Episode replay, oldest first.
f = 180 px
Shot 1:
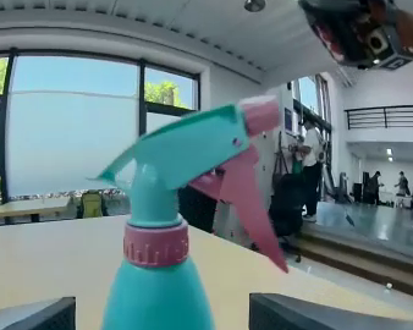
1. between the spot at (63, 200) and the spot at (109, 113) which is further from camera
The spot at (109, 113)
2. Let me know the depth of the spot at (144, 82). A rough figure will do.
Approx. 9 feet
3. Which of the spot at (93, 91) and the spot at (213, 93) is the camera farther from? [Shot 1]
The spot at (213, 93)
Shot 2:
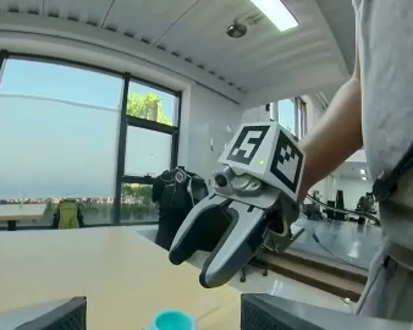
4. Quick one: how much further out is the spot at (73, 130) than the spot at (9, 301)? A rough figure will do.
Approx. 6 feet
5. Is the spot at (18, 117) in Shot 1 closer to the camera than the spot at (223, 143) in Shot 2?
Yes
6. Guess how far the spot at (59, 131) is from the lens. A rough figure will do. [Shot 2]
Approx. 6 feet
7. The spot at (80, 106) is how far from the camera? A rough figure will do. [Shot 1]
Approx. 7 feet
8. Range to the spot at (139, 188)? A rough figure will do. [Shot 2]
Approx. 9 feet
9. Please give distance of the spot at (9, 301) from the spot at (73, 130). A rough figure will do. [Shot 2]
Approx. 8 feet
